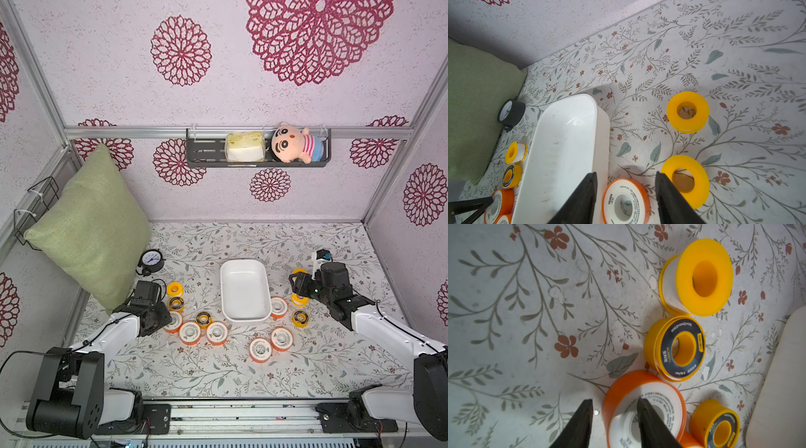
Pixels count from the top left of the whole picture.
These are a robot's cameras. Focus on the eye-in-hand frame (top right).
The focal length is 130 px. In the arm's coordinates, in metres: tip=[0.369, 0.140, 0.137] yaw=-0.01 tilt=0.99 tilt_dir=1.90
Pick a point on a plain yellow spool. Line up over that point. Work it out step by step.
Plain yellow spool: at (699, 186)
Going straight down, the gripper lands at: (661, 177)
Error right in the image ≈ 0.051 m
Error up in the image ≈ -0.007 m
Image right, in the arm's axes = (cos(yaw), sin(yaw)) = (cos(-0.01), sin(-0.01)) = (1.000, -0.010)
Image up, in the arm's axes = (-sin(yaw), cos(yaw)) = (0.010, 1.000)
Move = error right × image right + error up × image up = 0.051 × (1.000, -0.010) + (-0.007) × (0.010, 1.000) = (0.051, -0.008) m
New position = tip + move = (0.369, 0.140) + (0.051, -0.008) = (0.420, 0.132) m
Length of the move = √(0.051² + (-0.008)²) = 0.052 m
Lined up before the move (within 0.02 m)? 0.052 ≥ 0.02, so no
